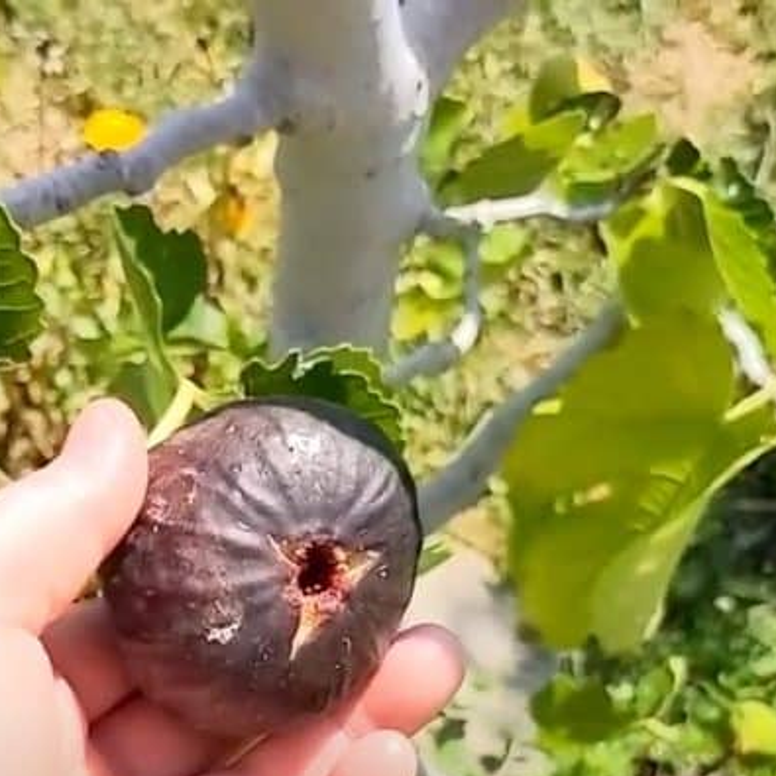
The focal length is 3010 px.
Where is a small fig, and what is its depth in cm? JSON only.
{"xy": [264, 566], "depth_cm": 55.4}
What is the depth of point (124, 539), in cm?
57.4
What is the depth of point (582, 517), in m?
0.731
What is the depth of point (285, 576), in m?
0.556
